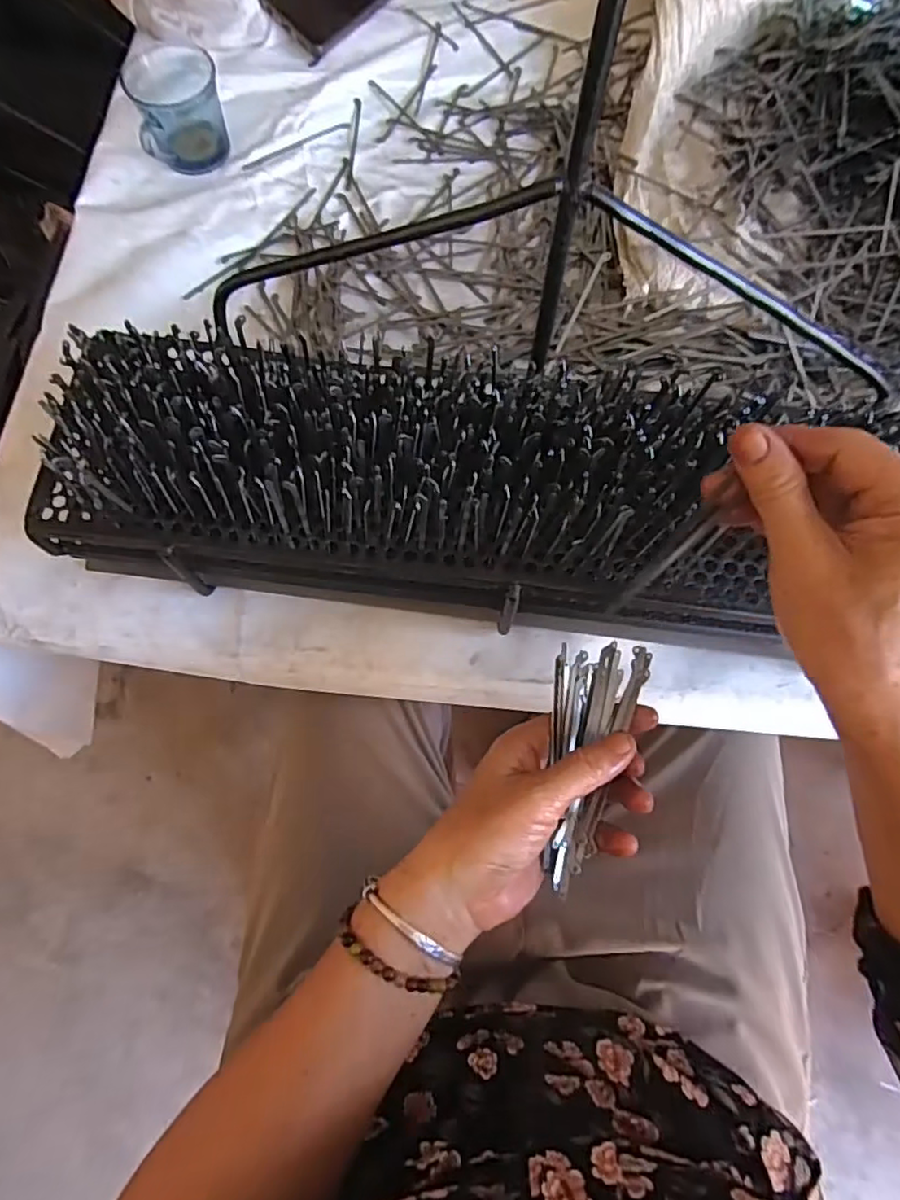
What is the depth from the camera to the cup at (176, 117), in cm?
54.9
